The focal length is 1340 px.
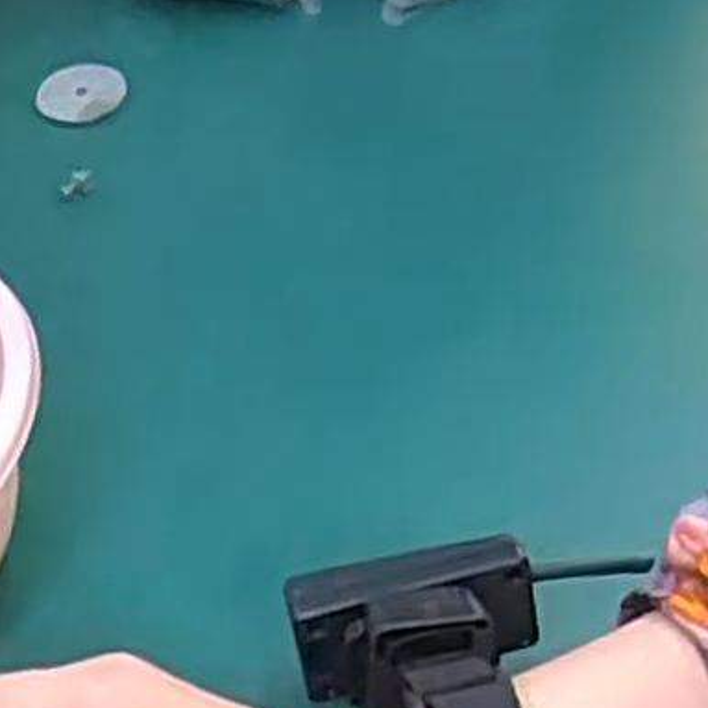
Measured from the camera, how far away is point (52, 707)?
31.3 centimetres

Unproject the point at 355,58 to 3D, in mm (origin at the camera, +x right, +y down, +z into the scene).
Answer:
(1, -147, 656)

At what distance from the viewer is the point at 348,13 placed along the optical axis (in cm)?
66.7

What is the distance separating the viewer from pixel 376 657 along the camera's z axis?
1.214 ft

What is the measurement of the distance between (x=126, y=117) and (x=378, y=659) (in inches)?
12.92

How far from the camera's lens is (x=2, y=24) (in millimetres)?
688

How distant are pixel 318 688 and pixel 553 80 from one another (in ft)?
1.223

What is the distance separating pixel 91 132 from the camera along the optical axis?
0.606m

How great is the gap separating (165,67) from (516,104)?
0.173 meters

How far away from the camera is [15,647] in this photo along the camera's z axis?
0.437 meters

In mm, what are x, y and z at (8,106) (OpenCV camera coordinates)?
(-170, -121, 643)

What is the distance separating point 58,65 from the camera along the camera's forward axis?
0.653 meters

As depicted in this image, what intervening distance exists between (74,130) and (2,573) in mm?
239

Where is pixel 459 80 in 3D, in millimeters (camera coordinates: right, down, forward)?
(52, -136, 659)

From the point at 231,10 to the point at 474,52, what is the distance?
12.5 cm

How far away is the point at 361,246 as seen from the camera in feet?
2.116

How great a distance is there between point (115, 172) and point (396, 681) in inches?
12.04

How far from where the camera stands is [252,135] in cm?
63.3
